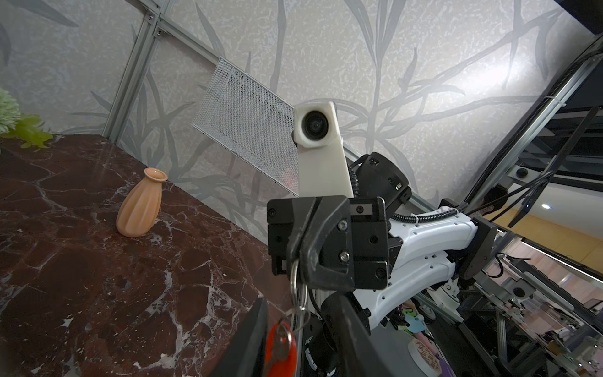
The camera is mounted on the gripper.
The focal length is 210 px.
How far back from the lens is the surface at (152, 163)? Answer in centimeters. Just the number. 69.9
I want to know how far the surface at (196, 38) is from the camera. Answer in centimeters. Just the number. 60.0
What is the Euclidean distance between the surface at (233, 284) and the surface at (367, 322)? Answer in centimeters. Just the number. 28.2
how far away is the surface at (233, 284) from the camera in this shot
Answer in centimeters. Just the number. 46.5
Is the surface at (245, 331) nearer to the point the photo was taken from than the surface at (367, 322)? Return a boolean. true
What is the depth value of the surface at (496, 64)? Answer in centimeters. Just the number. 57.8
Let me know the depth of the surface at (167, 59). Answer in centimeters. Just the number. 63.1
